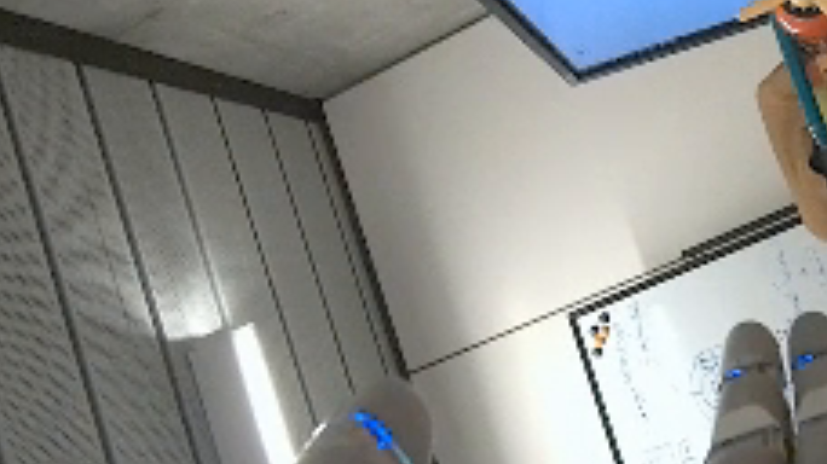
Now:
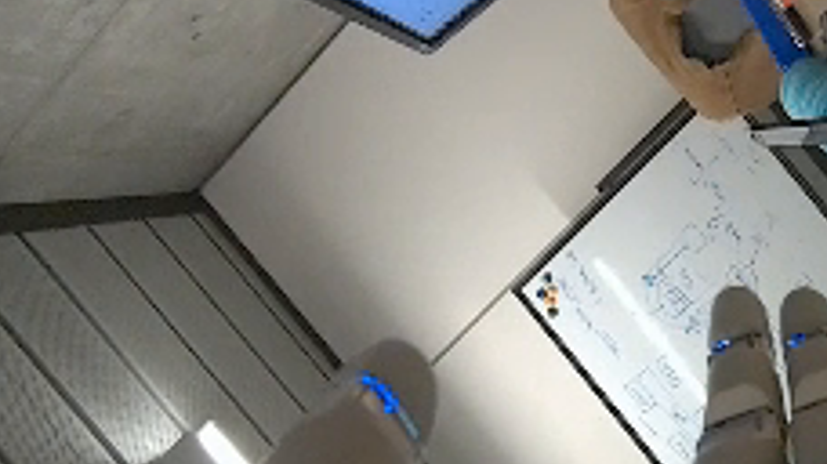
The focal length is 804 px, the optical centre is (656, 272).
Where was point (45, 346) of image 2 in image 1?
[134, 194]
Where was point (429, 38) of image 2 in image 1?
[579, 71]
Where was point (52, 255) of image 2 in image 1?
[172, 112]
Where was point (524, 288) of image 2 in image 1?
[579, 317]
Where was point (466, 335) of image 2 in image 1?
[510, 335]
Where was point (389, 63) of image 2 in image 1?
[530, 67]
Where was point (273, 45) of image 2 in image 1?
[432, 2]
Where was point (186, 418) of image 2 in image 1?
[232, 314]
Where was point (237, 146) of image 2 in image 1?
[369, 76]
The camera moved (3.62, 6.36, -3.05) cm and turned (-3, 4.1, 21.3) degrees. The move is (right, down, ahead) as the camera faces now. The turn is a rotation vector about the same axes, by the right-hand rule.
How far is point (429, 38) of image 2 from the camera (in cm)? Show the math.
Same point in image 1: (579, 71)
Lens distortion: small, but non-square pixels can throw off triangulation
Estimated depth ≈ 122.2 cm
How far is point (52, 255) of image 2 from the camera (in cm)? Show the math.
Same point in image 1: (172, 112)
Lens distortion: small, but non-square pixels can throw off triangulation
Estimated depth ≈ 193.8 cm
